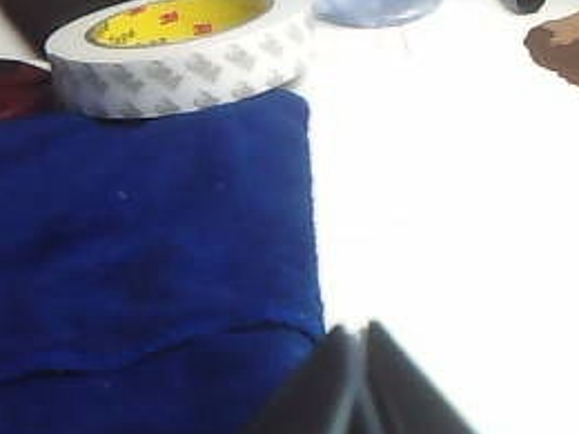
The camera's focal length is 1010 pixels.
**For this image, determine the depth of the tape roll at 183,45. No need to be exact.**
0.41 meters

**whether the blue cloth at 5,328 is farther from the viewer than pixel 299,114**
no

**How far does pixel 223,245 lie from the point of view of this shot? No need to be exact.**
0.35 meters

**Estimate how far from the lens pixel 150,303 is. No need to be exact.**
0.33 meters

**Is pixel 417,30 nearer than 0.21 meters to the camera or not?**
no

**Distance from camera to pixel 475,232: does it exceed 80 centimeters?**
no

